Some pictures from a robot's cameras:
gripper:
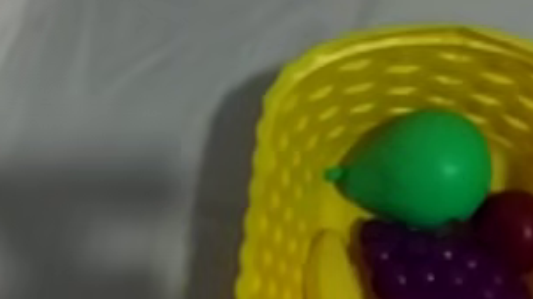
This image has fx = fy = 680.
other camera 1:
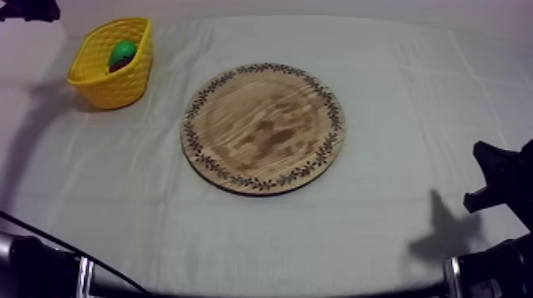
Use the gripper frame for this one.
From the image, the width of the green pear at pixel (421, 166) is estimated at 77 mm.
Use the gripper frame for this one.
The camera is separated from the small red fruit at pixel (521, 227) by 373 mm.
